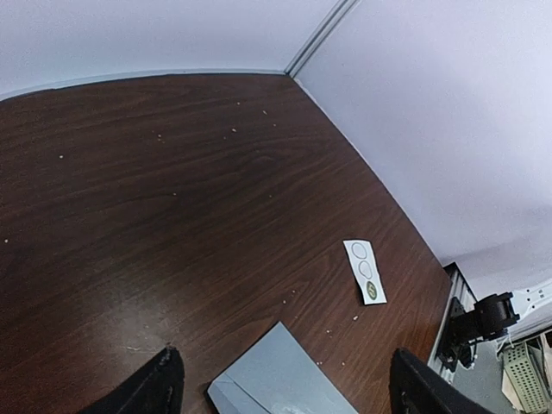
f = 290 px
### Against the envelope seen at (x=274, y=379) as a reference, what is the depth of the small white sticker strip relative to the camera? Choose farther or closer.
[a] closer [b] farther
[b] farther

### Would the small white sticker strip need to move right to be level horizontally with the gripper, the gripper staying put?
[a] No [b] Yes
[a] No

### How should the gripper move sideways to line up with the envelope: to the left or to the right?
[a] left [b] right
[a] left

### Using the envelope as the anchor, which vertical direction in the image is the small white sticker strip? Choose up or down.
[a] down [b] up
[b] up

